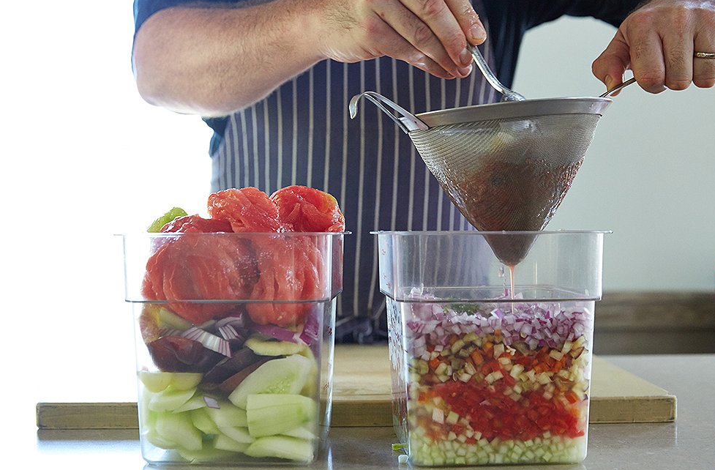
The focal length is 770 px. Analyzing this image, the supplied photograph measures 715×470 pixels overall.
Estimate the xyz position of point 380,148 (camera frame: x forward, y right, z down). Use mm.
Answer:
(1349, 40, -151)

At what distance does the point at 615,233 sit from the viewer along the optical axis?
2520 mm

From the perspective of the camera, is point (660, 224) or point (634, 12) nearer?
point (634, 12)

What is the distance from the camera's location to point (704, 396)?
920 mm

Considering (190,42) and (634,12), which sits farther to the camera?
(190,42)

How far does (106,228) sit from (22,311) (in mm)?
390

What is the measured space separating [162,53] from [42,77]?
141 cm

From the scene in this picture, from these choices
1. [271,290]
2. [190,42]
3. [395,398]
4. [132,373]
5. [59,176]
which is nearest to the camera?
[271,290]

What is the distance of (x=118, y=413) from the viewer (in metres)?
0.80

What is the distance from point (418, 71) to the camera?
134cm

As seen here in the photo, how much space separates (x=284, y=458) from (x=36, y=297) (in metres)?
2.08

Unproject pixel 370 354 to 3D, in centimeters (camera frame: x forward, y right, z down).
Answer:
(108, 2, 17)

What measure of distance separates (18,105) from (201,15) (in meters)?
1.50

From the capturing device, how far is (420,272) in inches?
25.1

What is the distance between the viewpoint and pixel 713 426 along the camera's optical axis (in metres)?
0.78

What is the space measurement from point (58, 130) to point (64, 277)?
472 millimetres

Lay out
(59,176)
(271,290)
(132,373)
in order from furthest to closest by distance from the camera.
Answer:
(59,176) > (132,373) > (271,290)

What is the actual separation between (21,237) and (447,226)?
1.65 metres

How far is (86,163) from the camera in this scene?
246cm

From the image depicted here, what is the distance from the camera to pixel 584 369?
63 cm

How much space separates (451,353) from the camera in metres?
0.62

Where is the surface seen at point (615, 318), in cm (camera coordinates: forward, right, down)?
(252, 85, 27)
